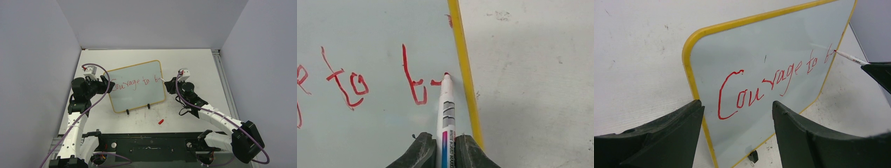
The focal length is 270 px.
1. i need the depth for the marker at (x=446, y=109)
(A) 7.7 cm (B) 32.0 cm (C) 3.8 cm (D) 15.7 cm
(D)
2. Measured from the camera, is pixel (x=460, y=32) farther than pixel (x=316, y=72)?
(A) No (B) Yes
(A)
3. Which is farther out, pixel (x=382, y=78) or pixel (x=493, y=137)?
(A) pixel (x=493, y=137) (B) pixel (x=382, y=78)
(A)
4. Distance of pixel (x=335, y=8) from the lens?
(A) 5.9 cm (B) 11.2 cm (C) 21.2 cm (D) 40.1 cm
(C)
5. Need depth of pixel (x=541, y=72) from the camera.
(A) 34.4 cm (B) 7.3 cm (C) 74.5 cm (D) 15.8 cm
(A)
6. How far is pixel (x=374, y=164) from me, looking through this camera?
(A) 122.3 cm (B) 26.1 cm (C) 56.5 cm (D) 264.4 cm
(B)
